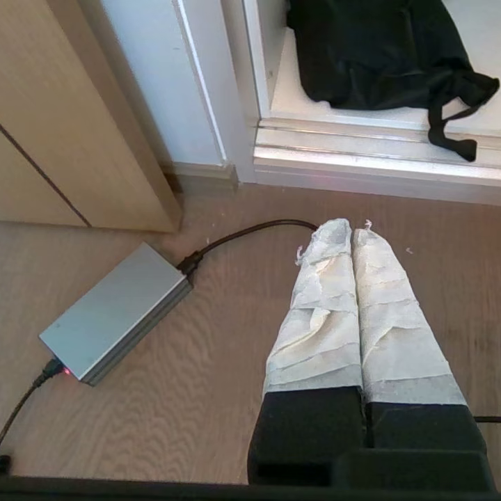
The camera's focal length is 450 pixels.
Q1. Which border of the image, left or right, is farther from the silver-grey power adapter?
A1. right

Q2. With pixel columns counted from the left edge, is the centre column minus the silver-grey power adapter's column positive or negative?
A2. positive

